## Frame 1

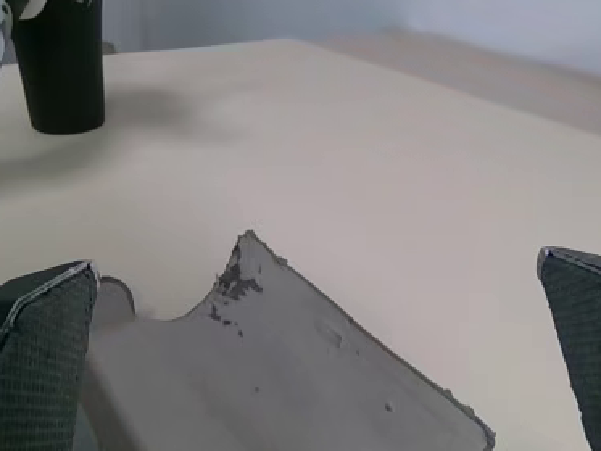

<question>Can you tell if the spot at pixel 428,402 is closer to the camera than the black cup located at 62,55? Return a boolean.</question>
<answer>true</answer>
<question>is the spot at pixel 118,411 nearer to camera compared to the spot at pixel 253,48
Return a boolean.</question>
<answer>true</answer>
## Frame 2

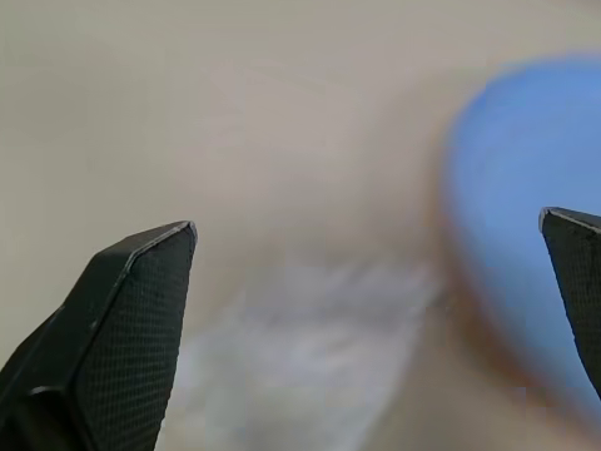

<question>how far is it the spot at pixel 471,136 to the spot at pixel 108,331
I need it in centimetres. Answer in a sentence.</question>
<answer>I get 16.7 cm.</answer>
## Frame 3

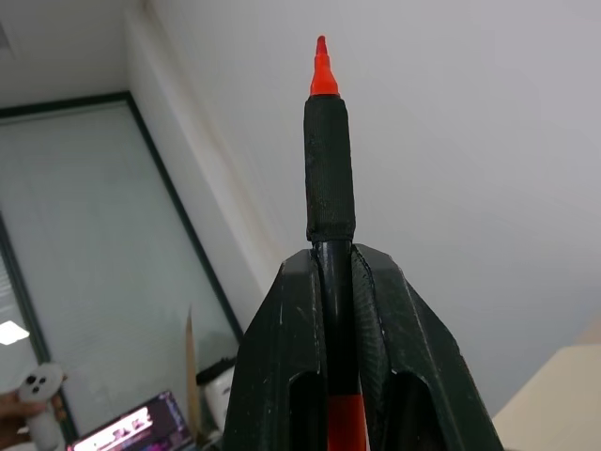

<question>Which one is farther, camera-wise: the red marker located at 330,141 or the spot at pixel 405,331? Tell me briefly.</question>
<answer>Looks like the red marker located at 330,141.</answer>
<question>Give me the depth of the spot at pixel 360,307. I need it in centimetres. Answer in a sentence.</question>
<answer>I'd say 8.1 cm.</answer>
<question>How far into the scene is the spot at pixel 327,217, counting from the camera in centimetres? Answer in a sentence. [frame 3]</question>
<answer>I'd estimate 9.7 cm.</answer>
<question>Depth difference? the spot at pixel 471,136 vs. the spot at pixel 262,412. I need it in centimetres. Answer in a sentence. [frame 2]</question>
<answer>The spot at pixel 471,136 is 5.8 cm farther back.</answer>
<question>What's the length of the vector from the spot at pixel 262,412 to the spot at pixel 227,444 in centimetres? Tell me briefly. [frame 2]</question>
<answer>Close to 1.2 cm.</answer>
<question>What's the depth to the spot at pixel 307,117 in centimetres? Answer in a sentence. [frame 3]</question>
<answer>I'd estimate 10.7 cm.</answer>
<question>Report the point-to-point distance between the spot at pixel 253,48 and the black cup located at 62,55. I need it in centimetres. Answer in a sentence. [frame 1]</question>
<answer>That's roughly 35.7 cm.</answer>
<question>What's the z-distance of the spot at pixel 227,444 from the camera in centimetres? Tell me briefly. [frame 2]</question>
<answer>About 13.1 cm.</answer>
